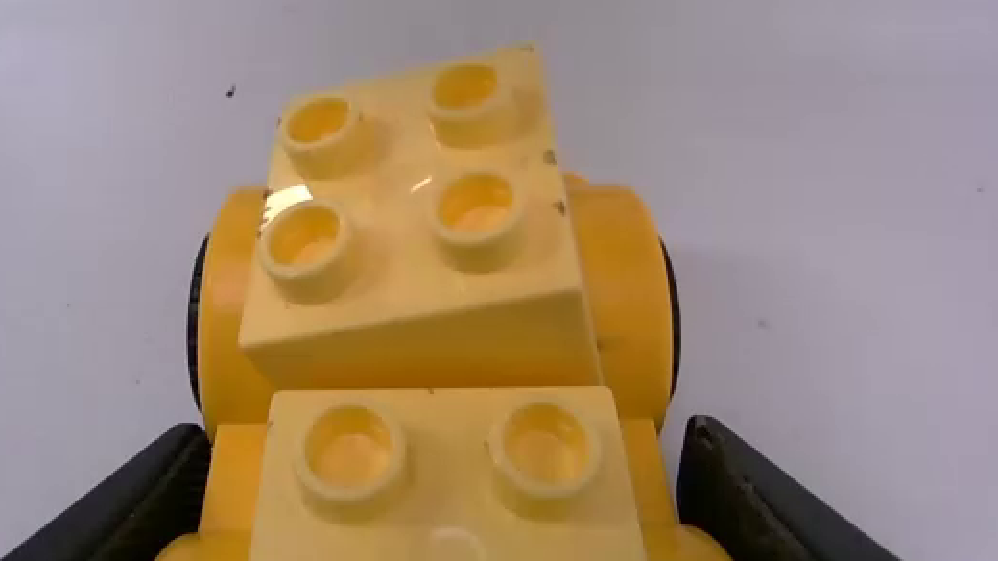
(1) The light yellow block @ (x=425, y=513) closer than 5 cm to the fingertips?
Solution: yes
